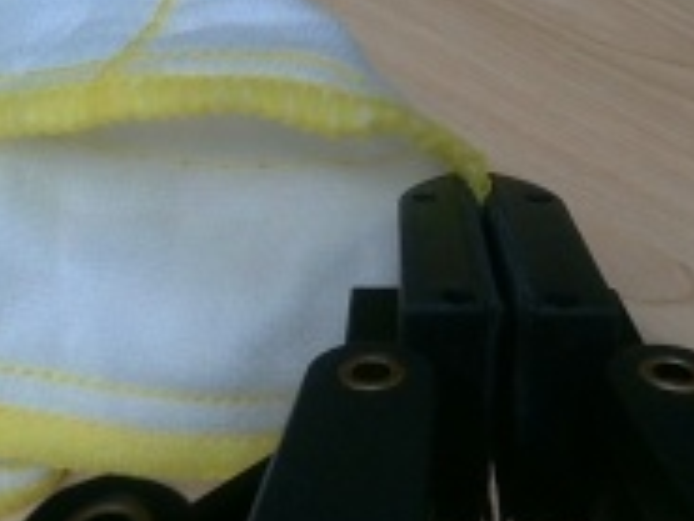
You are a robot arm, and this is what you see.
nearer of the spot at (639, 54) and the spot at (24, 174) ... The spot at (24, 174).
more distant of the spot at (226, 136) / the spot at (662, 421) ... The spot at (226, 136).
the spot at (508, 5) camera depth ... 21 cm.
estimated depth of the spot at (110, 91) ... 14 cm.
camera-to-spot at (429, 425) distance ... 7 cm.
